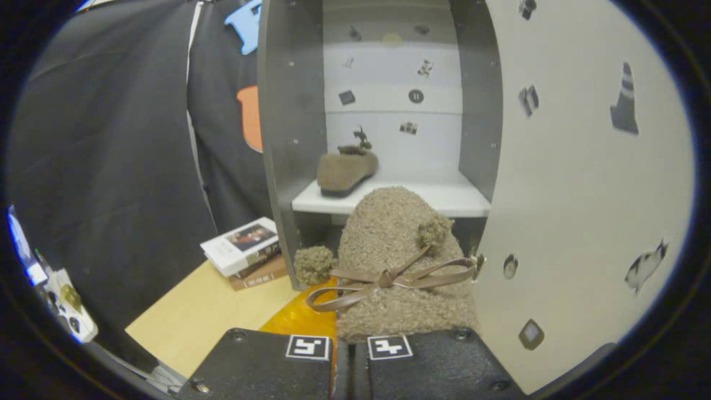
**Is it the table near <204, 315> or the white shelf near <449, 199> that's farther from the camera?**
The table

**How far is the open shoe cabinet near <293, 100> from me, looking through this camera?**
37.3 centimetres

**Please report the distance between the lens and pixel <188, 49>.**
66.4 centimetres

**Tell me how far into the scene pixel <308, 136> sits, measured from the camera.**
45.7 centimetres

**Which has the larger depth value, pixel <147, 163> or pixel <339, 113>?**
Pixel <147, 163>

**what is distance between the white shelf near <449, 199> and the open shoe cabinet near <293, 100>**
33.8 centimetres

